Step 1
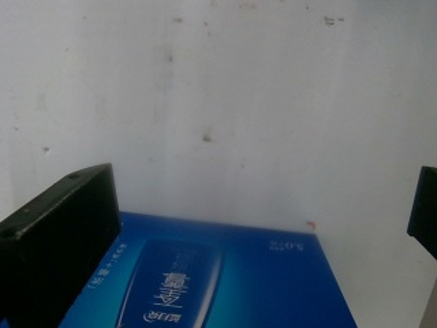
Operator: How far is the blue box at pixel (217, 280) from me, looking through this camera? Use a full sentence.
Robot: The blue box at pixel (217, 280) is at a depth of 21.5 centimetres.
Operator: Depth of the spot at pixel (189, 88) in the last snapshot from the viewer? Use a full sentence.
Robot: Measured from the camera, the spot at pixel (189, 88) in the last snapshot is 26.1 centimetres away.
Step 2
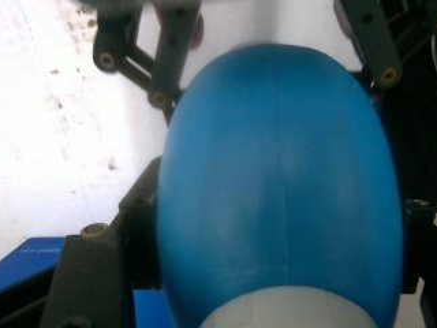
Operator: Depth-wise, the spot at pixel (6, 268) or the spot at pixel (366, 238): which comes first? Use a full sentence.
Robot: In the comparison between the spot at pixel (6, 268) and the spot at pixel (366, 238), the closer to the camera is the spot at pixel (366, 238).
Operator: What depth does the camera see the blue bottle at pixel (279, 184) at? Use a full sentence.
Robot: The z-distance from the camera to the blue bottle at pixel (279, 184) is 6.5 centimetres.
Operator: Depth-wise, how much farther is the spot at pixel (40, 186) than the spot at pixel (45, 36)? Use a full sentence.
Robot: Behind the spot at pixel (45, 36), at a greater camera distance, sits the spot at pixel (40, 186), by 6.1 centimetres.
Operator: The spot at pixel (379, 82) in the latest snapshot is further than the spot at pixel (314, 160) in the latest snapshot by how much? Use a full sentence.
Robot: The extra depth of the spot at pixel (379, 82) in the latest snapshot over the spot at pixel (314, 160) in the latest snapshot is 2.7 centimetres.
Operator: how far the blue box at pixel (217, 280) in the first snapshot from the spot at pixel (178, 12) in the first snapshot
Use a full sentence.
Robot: The straight-line distance between the blue box at pixel (217, 280) in the first snapshot and the spot at pixel (178, 12) in the first snapshot is 21.4 centimetres.
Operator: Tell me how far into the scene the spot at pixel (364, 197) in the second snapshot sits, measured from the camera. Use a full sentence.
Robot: The estimated depth of the spot at pixel (364, 197) in the second snapshot from the camera is 6.5 centimetres.
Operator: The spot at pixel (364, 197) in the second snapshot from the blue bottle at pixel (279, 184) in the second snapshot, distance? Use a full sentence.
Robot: distance from the spot at pixel (364, 197) in the second snapshot to the blue bottle at pixel (279, 184) in the second snapshot is roughly 1.9 centimetres
